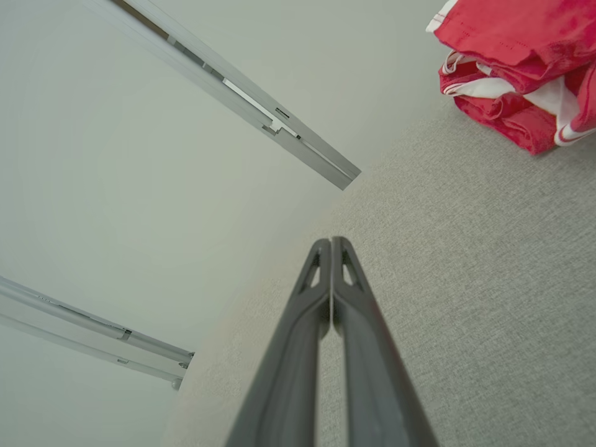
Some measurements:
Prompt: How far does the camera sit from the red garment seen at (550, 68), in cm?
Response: About 15.5 centimeters

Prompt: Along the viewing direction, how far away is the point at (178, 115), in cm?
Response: About 72.5 centimeters

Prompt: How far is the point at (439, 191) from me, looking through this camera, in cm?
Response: About 27.3 centimeters

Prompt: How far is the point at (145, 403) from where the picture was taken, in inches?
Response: About 45.2 inches

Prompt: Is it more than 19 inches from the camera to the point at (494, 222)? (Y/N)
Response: N

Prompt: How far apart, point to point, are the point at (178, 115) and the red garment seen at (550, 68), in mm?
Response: About 725 millimeters

